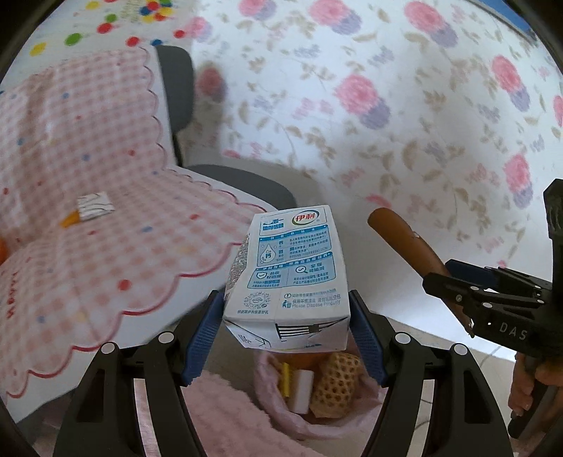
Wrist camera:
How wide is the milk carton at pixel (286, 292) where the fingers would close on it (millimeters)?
68 millimeters or so.

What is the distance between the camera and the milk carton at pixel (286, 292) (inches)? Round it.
About 4 inches.

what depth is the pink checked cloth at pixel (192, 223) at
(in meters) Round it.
Looks like 0.28 meters.

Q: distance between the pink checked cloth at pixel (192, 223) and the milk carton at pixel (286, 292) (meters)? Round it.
It's about 0.22 meters.

